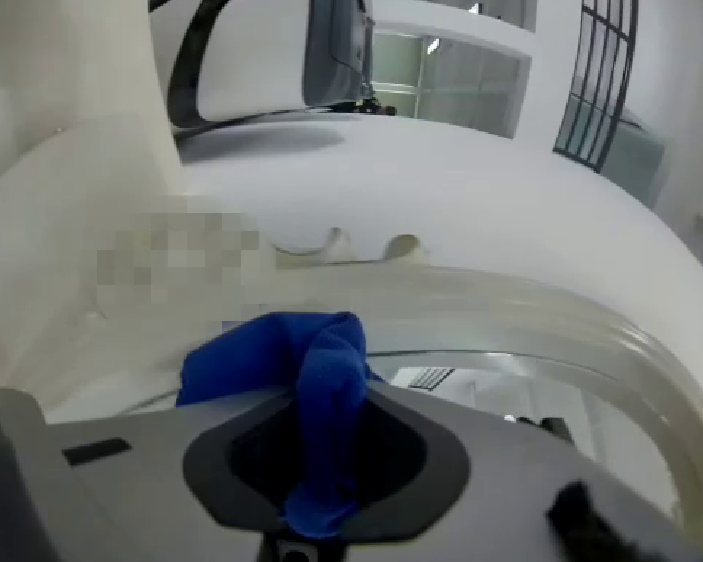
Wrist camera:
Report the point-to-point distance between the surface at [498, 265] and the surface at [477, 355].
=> 12.7cm
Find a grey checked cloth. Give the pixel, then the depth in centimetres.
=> I can't tell, because I don't see any grey checked cloth.
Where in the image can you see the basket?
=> I can't see the basket here.
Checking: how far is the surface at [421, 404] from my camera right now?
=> 7.9cm
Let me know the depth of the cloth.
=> 8.1cm
